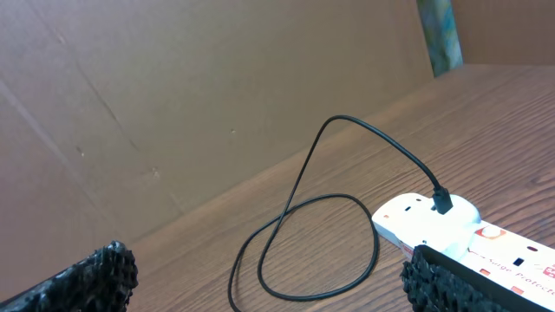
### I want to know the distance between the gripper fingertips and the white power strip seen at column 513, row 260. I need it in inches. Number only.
9.1

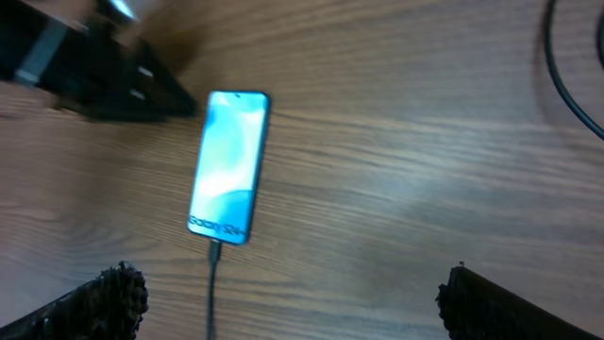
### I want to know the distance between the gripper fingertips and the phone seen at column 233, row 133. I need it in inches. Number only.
9.8

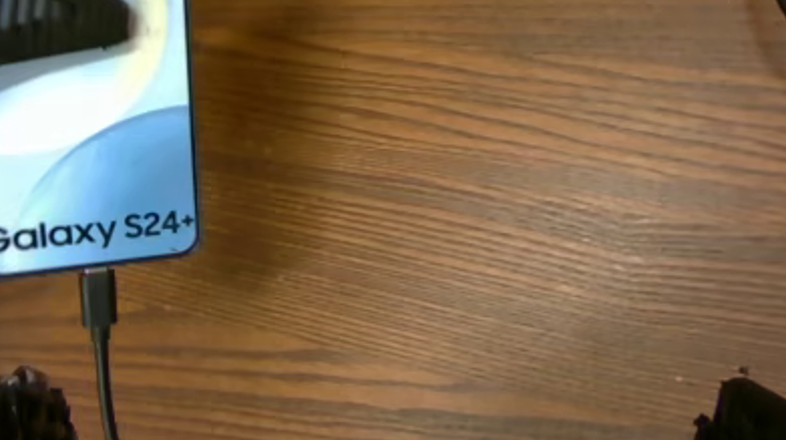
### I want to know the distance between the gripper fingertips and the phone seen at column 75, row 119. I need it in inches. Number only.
6.9

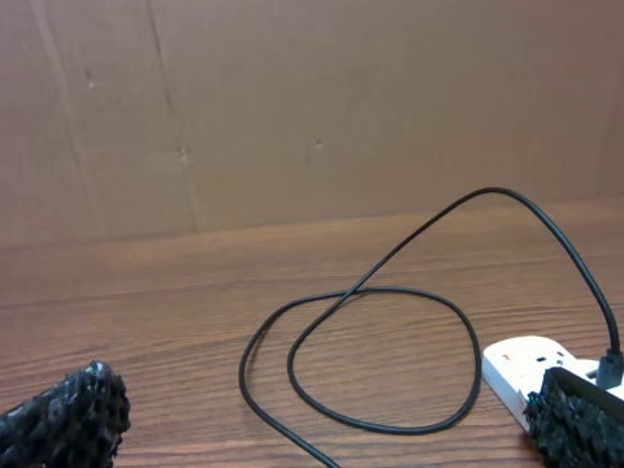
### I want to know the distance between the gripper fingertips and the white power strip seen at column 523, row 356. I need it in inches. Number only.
10.7

